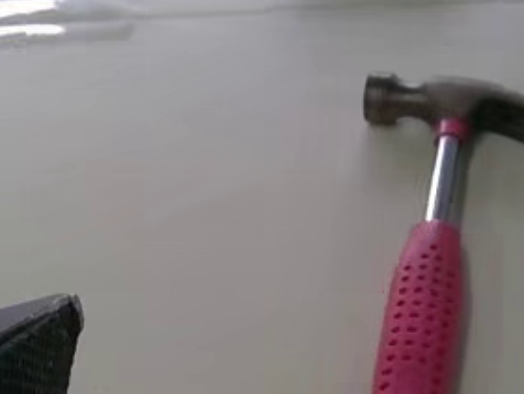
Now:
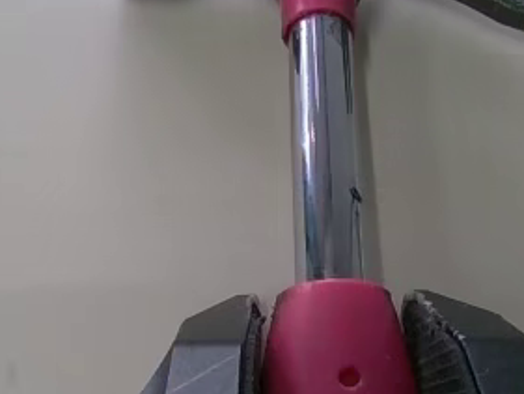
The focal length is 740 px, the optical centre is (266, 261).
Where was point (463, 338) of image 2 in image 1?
on the gripper
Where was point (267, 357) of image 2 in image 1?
on the gripper
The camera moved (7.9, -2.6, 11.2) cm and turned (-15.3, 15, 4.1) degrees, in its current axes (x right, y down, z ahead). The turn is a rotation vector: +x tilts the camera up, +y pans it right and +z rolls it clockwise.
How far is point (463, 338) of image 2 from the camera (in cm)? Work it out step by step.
Match in image 1: it moves with the camera, so can't triangulate
Depth by eye ≈ 7.5 cm
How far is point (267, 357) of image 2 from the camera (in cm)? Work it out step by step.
Match in image 1: it moves with the camera, so can't triangulate
Depth by eye ≈ 8.6 cm
